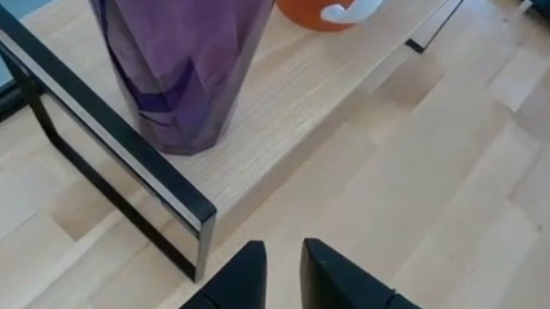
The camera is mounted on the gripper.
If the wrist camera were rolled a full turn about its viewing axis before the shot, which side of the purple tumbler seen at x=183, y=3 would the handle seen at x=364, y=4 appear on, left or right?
right
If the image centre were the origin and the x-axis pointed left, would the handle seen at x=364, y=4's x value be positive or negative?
negative
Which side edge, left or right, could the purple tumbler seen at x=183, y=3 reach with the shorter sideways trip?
left
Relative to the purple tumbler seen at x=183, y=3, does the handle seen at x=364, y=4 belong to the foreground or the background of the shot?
the background
